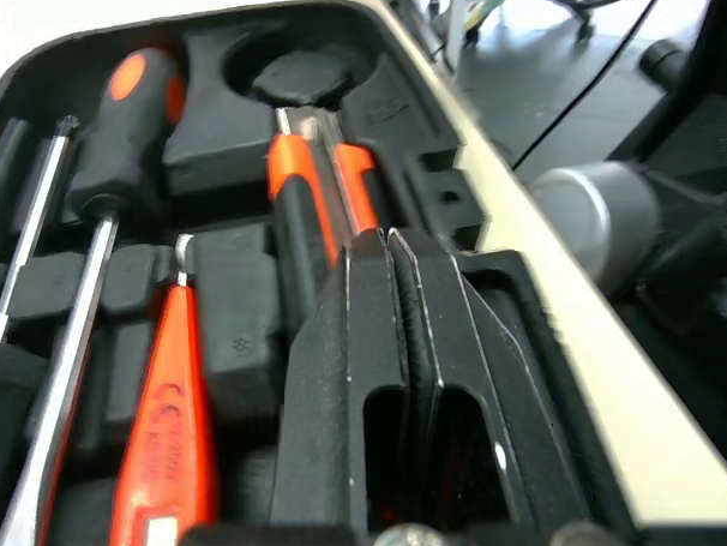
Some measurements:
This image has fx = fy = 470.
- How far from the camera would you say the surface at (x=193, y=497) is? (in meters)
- 0.08 m.
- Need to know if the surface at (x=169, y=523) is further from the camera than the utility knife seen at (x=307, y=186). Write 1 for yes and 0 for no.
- 0
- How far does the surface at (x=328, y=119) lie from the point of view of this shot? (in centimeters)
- 15 cm.
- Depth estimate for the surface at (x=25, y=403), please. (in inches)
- 4 in.
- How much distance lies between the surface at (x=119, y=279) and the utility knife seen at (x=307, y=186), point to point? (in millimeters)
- 52 mm.
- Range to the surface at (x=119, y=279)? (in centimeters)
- 11 cm.
